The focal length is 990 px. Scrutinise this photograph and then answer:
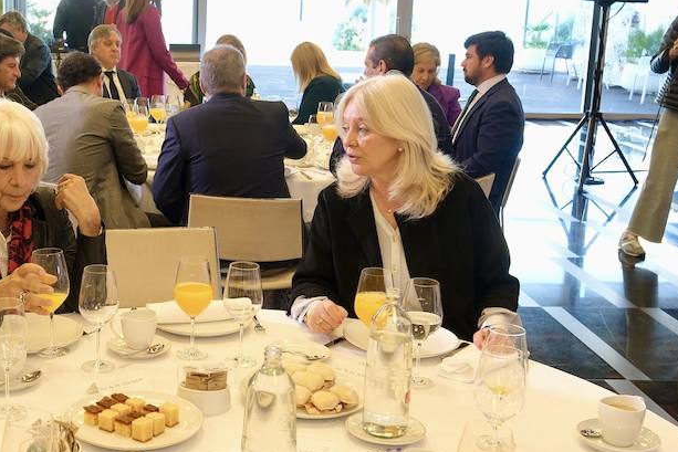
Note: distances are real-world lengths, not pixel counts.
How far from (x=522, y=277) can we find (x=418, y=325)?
4141mm

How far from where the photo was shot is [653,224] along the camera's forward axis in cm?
719

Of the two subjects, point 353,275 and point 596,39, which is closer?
point 353,275

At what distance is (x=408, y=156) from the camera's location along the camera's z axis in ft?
10.0

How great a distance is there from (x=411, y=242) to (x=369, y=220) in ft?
0.47

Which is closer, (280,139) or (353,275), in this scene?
(353,275)

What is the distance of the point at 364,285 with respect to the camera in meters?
2.35

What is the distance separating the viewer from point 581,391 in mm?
2323

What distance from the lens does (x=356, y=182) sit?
3093 millimetres

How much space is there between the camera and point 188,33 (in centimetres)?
1125

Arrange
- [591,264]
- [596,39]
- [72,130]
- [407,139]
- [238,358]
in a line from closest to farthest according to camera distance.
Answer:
[238,358] → [407,139] → [72,130] → [591,264] → [596,39]

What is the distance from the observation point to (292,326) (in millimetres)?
2602

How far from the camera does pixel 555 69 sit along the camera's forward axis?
45.3 ft

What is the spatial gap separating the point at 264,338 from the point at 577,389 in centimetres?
73

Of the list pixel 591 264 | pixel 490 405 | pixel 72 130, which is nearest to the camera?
pixel 490 405

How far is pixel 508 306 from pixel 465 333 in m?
0.15

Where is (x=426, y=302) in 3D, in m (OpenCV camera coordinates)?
(0.19, 0.17, 2.33)

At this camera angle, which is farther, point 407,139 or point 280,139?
point 280,139

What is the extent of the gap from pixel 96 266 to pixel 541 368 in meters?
1.09

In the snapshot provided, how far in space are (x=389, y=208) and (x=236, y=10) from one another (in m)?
8.82

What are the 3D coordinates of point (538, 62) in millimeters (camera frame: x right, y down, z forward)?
(2577, -2169, 13734)

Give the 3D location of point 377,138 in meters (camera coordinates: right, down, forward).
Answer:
(0.11, -0.26, 3.02)

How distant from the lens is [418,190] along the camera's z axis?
3036 mm
